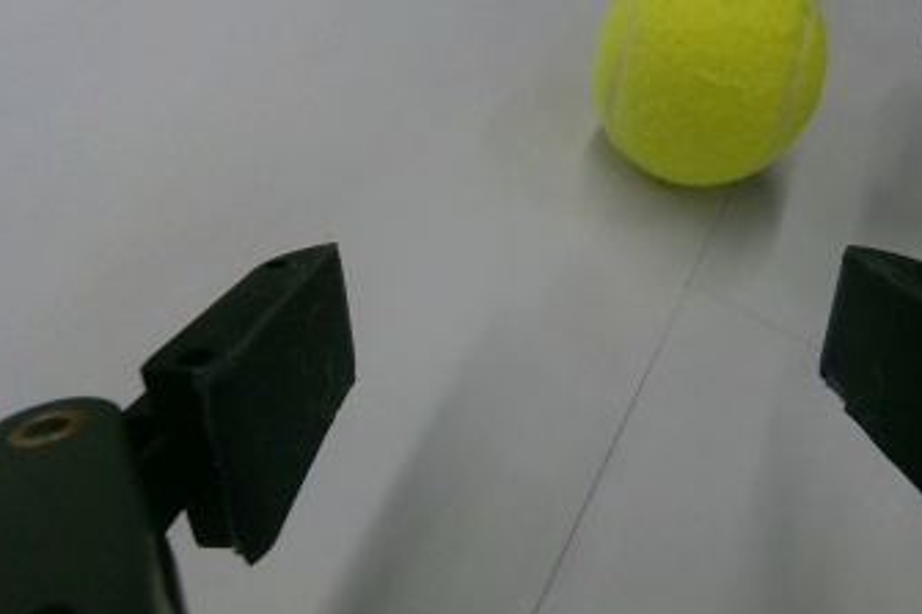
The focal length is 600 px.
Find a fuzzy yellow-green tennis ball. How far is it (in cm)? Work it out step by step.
Location: (711, 64)
Edges: (595, 92), (818, 92)
Size in pixels = 818 − 595 = 223 px
Real size ≈ 6.1 cm
Distance = focal length × real size / size in pixels = 600 × 6.1 / 223 = 16.4 cm
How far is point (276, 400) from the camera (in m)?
0.076
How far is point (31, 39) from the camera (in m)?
0.187
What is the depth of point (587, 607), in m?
0.128
